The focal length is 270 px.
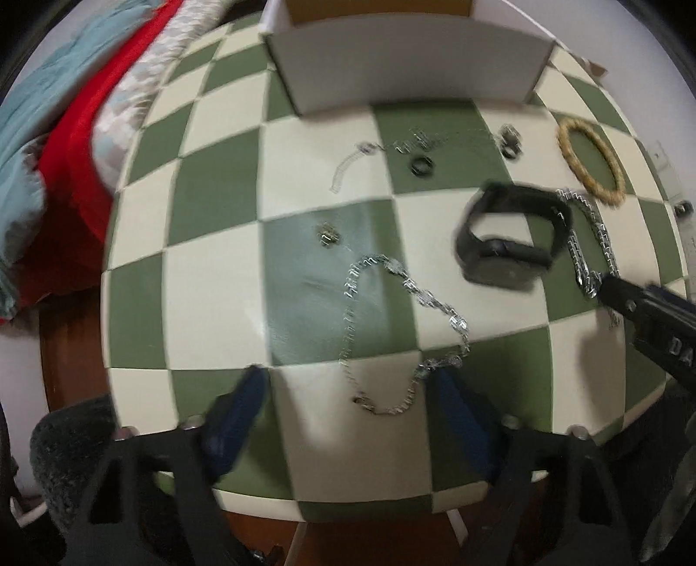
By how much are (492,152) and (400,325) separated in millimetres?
124

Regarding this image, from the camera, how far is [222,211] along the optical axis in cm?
14.7

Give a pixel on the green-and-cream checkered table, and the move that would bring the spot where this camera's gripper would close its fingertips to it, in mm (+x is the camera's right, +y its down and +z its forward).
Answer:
(218, 279), offset (-76, -44, 11)

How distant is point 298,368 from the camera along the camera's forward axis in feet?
0.424

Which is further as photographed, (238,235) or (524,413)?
(238,235)

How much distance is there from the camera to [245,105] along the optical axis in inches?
6.36

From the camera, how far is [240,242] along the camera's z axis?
143 millimetres

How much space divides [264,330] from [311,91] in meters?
0.148

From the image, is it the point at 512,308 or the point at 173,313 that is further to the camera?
the point at 173,313

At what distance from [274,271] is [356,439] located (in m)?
0.098

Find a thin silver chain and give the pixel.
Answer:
(409, 322)

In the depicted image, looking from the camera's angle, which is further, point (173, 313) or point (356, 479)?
point (173, 313)

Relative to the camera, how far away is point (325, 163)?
5.65 inches

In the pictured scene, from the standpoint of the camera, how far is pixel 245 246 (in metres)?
0.142

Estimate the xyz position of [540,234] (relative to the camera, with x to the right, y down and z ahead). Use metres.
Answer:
(0.111, -0.035, 0.124)

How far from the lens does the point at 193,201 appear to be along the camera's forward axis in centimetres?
15.2

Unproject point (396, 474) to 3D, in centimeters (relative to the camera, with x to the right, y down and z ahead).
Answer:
(2.4, 9.4, 11.6)

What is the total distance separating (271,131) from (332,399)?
0.172 m

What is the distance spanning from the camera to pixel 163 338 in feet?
0.462
